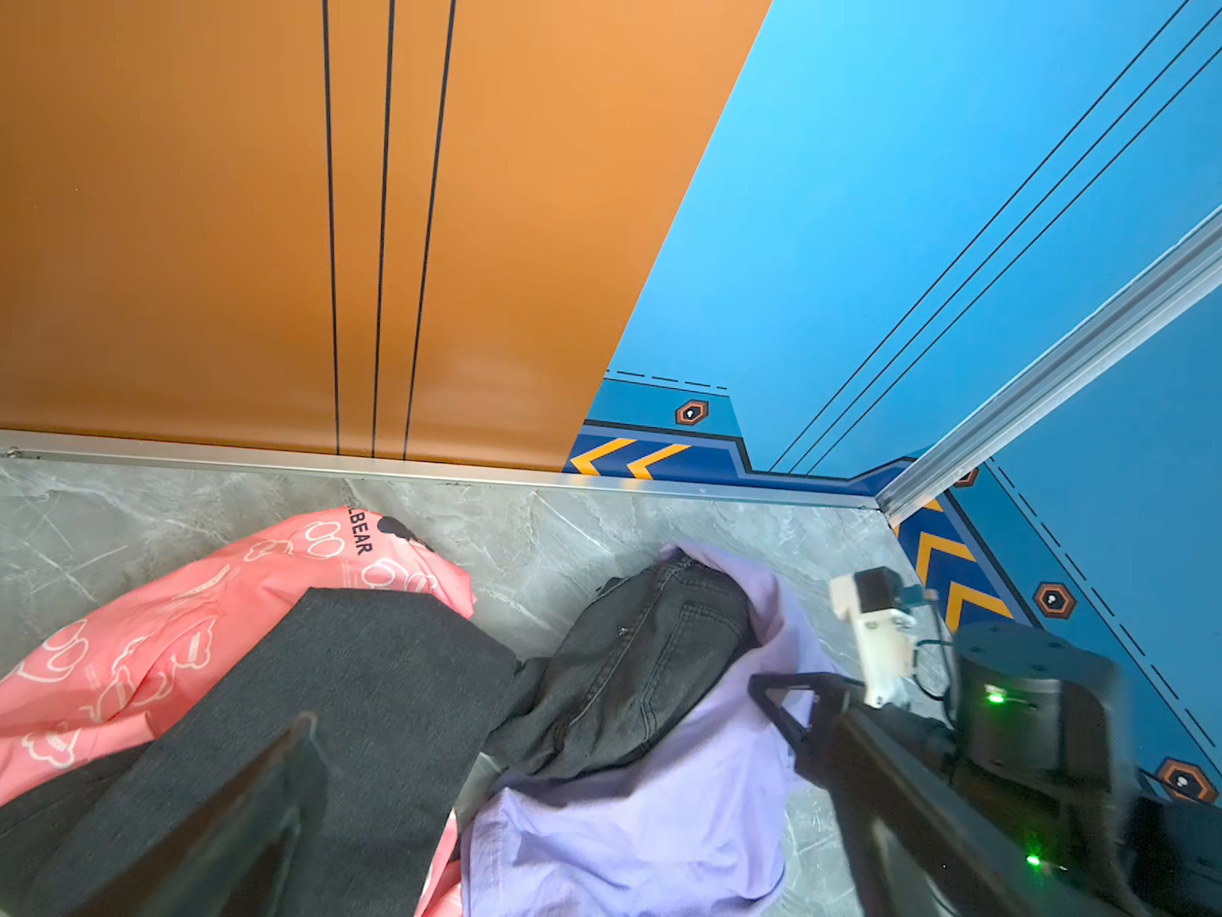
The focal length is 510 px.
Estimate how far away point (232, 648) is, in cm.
34.1
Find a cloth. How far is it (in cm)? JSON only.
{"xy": [659, 835], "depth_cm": 42.9}
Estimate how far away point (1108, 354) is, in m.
0.65
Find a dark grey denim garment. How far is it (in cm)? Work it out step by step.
Pixel: (659, 635)
Edges: (520, 771), (724, 574)
Size in pixels = sqrt((724 - 520)**2 + (771 - 574)**2) = 284 px
True size ~ 26.1 cm
Depth = focal length * true size / size in pixels = 510 * 26.1 / 284 = 46.9 cm
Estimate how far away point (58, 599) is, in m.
0.42
